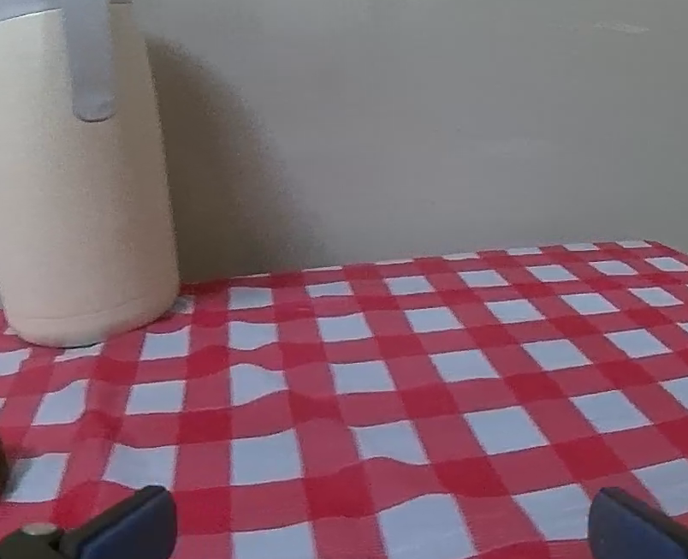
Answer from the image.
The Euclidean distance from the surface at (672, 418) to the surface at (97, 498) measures 264 millimeters.
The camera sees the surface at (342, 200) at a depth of 527 millimeters.
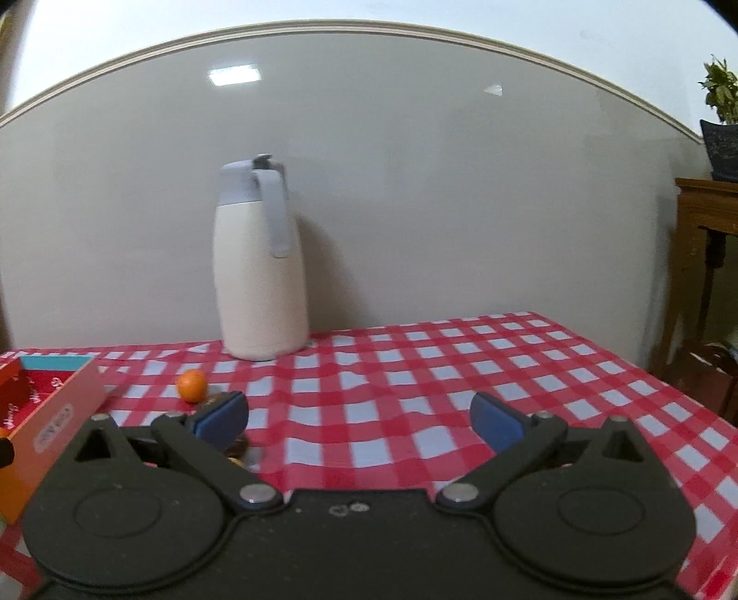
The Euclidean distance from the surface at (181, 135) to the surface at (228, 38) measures 198 millimeters.
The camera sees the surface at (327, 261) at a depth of 561 millimeters.
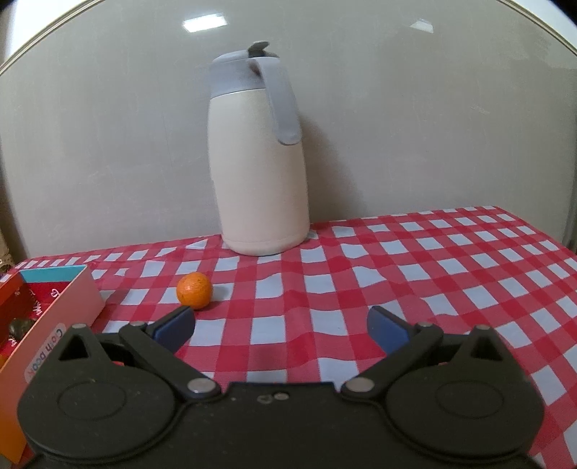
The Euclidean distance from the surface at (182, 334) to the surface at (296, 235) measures 258 millimeters.
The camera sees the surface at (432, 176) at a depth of 449 millimeters.
